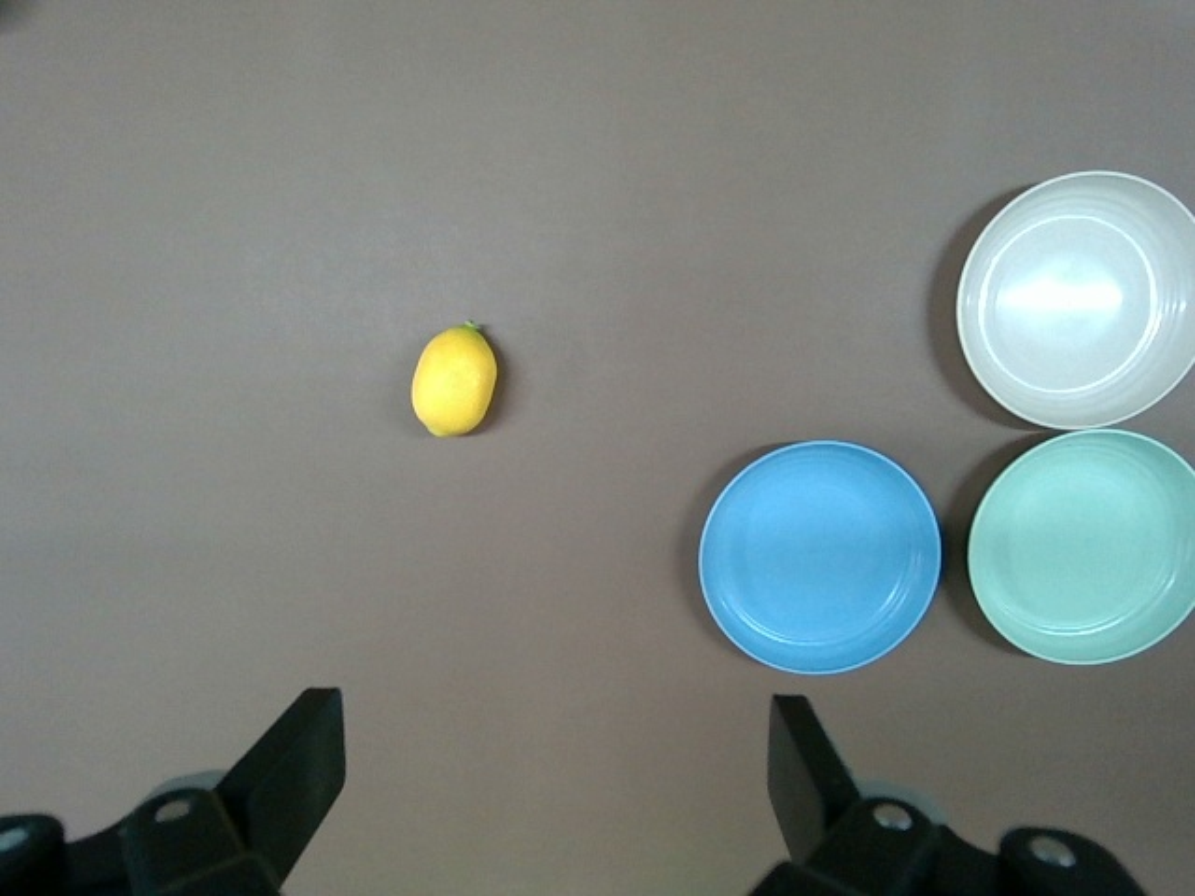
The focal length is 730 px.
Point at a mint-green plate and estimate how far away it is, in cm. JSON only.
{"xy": [1080, 551], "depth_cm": 59.8}
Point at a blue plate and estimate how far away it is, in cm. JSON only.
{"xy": [818, 564], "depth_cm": 61.4}
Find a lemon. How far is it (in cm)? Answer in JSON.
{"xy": [454, 381], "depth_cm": 55.1}
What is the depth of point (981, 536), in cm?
59.3
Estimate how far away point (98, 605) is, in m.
0.648
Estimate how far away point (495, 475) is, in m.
0.619
